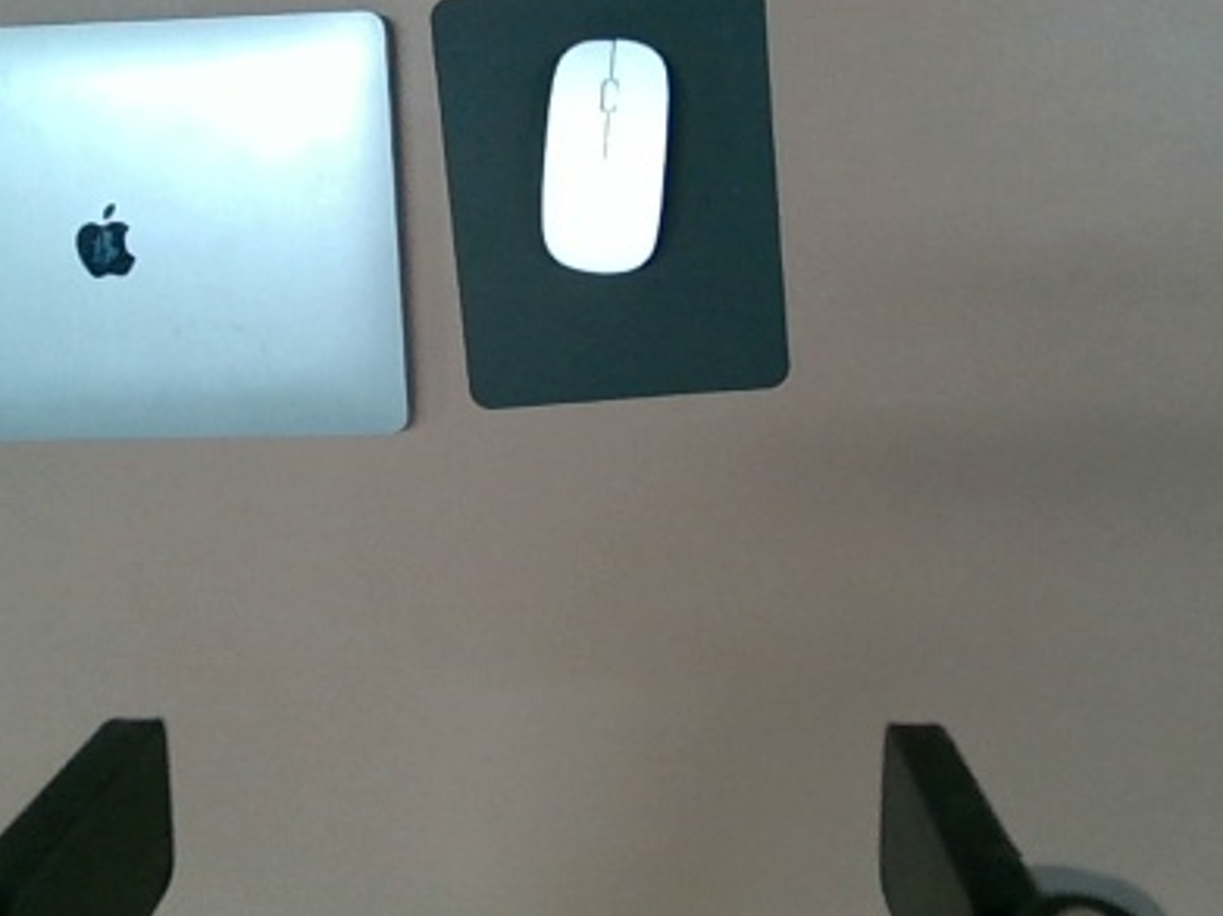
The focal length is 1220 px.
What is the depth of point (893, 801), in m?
0.145
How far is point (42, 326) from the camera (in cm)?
62.9
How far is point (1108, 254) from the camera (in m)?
0.605
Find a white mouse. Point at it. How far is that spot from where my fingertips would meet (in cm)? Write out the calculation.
Where the fingertips would meet: pixel (524, 787), depth ≈ 16.4 cm
White mouse: pixel (608, 95), depth ≈ 58.2 cm
Ahead = object depth − fingertip depth = 58.2 − 16.4 = 41.8 cm
Right of the fingertips ≈ 1.4 cm
Down from the fingertips ≈ -17.4 cm
Straight-line distance = √(ahead² + right² + down²) = √(41.8² + 1.4² + (-17.4)²) = 45.3 cm
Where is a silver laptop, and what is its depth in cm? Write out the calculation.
Pixel: (101, 229)
Edge pixels: (93, 26), (110, 435)
Apparent span = √((110 − 93)² + (435 − 26)²) = 409 px
Real span ≈ 21.0 cm
Depth = focal length × real span ÷ apparent span = 1220 × 21.0 ÷ 409 = 62.6 cm
